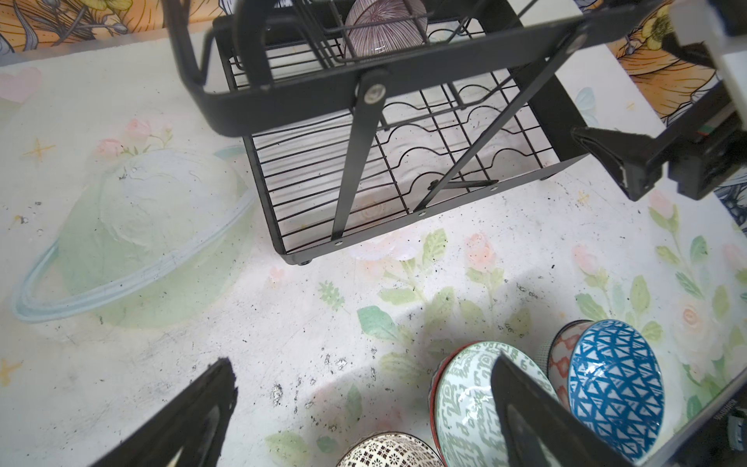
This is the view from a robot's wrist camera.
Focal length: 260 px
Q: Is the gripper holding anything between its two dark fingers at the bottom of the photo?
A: no, it doesn't appear to be
Q: Quick sanity check: is the spot at (561, 357) closer than 0.2 m to the end effector tips?
A: No
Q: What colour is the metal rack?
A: black
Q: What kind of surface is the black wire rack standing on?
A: a floral-patterned surface
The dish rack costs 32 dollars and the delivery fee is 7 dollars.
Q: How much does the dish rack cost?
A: 32 dollars
